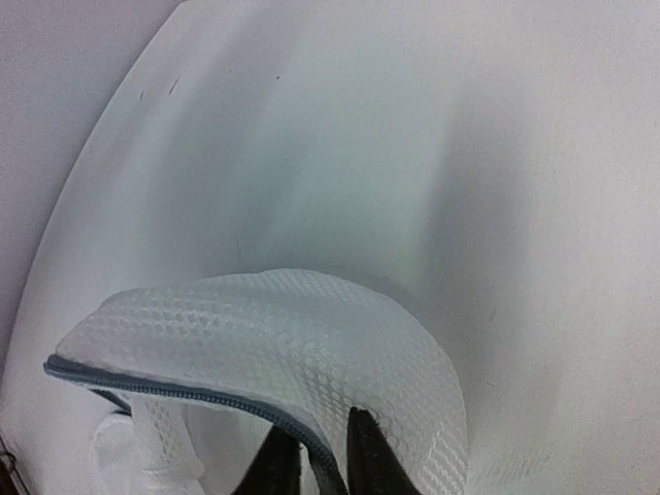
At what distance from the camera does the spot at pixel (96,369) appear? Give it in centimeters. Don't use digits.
nine centimetres
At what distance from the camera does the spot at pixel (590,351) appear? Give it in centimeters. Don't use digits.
thirteen centimetres
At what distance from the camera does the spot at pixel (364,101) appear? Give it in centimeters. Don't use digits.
twenty-two centimetres
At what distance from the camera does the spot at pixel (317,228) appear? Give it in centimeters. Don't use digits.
twenty-one centimetres
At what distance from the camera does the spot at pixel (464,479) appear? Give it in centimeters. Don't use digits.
thirteen centimetres
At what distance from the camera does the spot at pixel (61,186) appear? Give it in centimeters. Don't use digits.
forty centimetres
